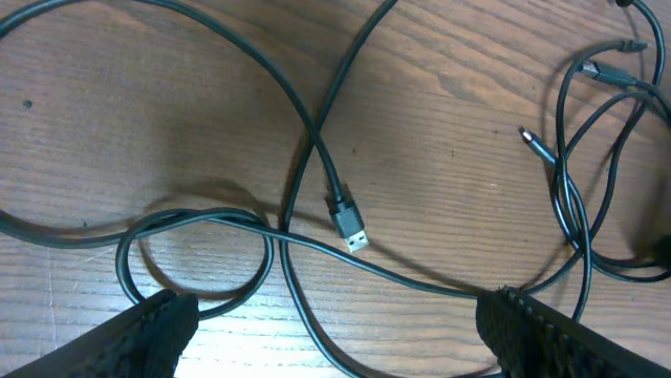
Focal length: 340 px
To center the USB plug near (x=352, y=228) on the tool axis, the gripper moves 1 cm to the right and 3 cm down.
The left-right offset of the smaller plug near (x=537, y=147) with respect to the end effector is 14 cm to the right.
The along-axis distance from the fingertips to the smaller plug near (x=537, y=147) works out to 16 cm.
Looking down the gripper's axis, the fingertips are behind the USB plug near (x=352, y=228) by 9 cm.
